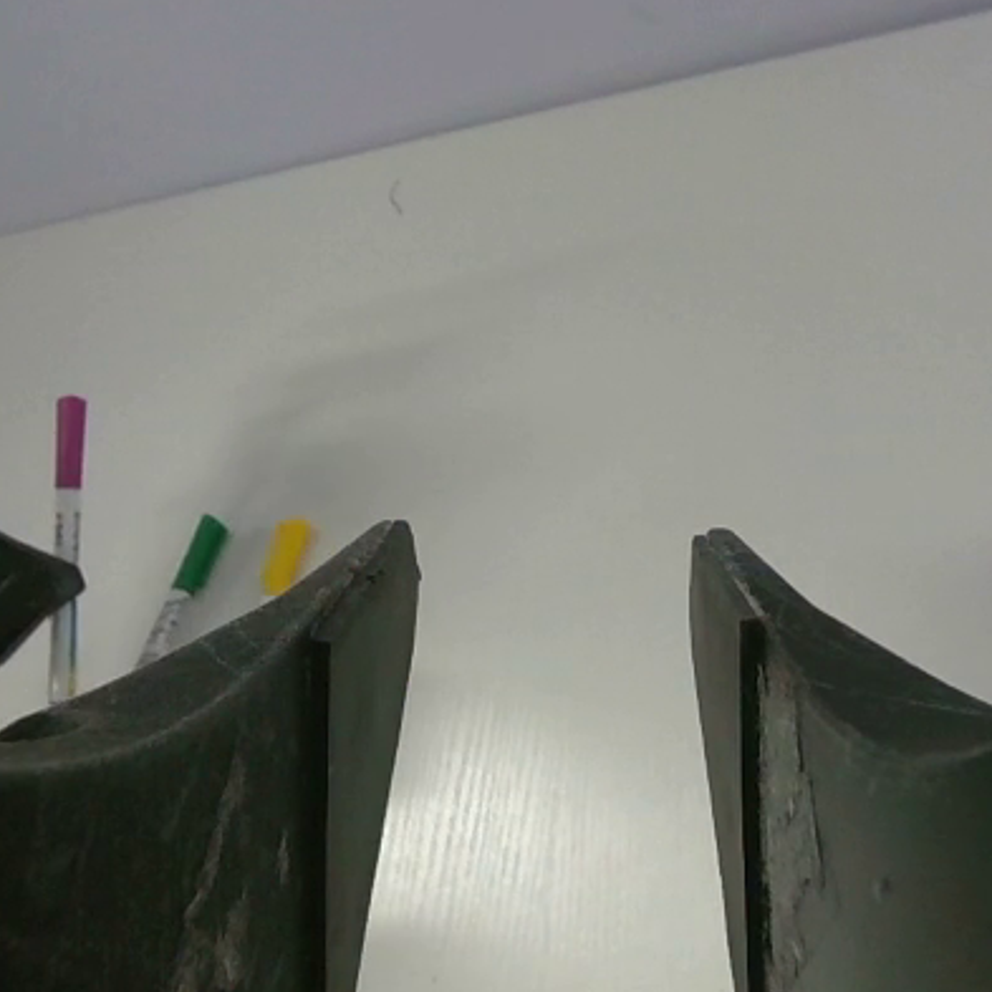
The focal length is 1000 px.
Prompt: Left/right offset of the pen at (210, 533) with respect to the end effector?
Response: 18.5cm to the left

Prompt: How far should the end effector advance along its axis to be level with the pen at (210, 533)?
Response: 18.5cm

